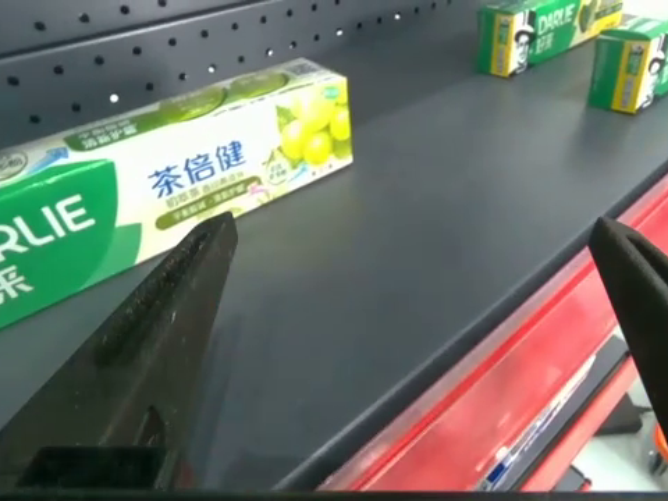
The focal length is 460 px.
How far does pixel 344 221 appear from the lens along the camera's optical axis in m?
0.23

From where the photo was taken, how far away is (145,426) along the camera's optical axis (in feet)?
0.26

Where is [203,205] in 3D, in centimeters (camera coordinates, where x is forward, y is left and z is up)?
(22.5, 6.2, 2.1)

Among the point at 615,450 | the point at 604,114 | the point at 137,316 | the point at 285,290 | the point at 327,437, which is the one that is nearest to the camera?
the point at 137,316

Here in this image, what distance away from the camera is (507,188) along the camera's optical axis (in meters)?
0.24

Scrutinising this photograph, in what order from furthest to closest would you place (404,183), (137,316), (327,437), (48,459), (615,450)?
(615,450) > (404,183) > (327,437) > (137,316) > (48,459)

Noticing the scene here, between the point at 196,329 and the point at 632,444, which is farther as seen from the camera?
the point at 632,444

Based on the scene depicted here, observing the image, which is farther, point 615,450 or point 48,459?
point 615,450

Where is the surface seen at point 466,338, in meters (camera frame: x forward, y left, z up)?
(0.172, -0.051, -0.034)

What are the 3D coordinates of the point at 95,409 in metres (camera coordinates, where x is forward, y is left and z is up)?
(0.074, 0.037, -0.025)

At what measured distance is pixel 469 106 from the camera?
316 mm

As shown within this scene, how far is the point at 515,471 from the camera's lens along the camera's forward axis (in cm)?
52.5

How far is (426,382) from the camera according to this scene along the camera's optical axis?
162 mm

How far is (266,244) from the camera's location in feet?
0.73

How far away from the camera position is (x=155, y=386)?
0.08m

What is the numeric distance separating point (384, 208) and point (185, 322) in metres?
0.15

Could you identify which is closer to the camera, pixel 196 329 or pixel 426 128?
pixel 196 329

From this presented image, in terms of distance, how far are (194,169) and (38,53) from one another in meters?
0.17

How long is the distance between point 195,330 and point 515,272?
0.14 m

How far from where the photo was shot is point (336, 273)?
20.4 cm

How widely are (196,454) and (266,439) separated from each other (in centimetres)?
2.2

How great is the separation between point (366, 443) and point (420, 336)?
0.149 feet

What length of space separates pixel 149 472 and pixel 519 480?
578mm
